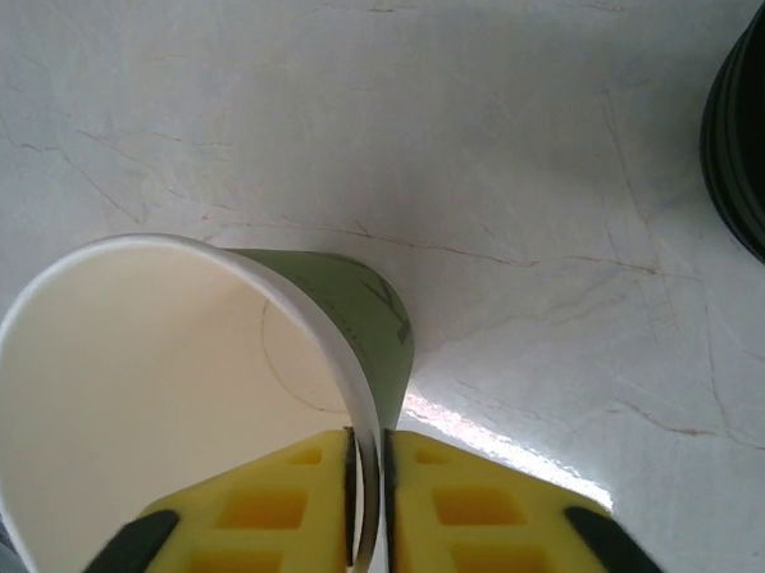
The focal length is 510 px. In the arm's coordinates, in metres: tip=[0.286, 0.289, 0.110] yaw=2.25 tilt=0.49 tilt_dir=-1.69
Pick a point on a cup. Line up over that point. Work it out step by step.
Cup: pixel (149, 381)
Going straight down, the gripper lands at: (368, 457)
Offset right in the picture ~ -0.072 m
Offset up in the picture ~ 0.000 m
Picture right, in the arm's axes = (cos(yaw), sin(yaw)) = (cos(2.25), sin(2.25)) = (-0.628, 0.778)
Picture up, in the arm's axes = (-sin(yaw), cos(yaw)) = (-0.778, -0.628)
Move = offset right * picture right + offset up * picture up = -0.072 * (-0.628, 0.778) + 0.000 * (-0.778, -0.628) = (0.045, -0.056) m
Goal = tip + move = (0.286, 0.289) + (0.045, -0.056) = (0.331, 0.233) m
Distance to move = sqrt(0.045**2 + (-0.056)**2) = 0.072 m
Lined up already (within 0.02 m)? 0.072 >= 0.02, so no
